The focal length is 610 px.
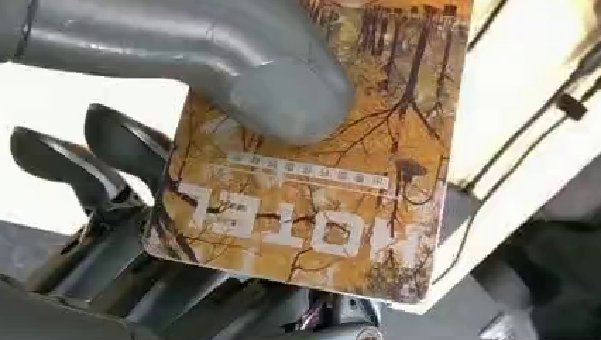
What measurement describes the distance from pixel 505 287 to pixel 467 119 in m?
0.44

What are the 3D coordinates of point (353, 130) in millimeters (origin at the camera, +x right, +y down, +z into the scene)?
(10, -8, 119)

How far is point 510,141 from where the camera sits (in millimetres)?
489

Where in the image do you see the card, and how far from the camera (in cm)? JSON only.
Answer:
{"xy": [390, 122], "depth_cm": 11.9}

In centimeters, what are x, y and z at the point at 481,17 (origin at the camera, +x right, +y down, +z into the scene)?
(11.4, -9.5, 38.2)

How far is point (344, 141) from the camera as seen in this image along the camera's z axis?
119mm

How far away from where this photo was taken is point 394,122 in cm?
11.9

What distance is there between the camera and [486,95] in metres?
0.44

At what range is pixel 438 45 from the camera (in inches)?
4.78

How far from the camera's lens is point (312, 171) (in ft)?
0.39

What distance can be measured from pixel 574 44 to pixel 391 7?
373 millimetres

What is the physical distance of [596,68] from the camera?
46.6cm

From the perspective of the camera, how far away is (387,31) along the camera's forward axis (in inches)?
4.84
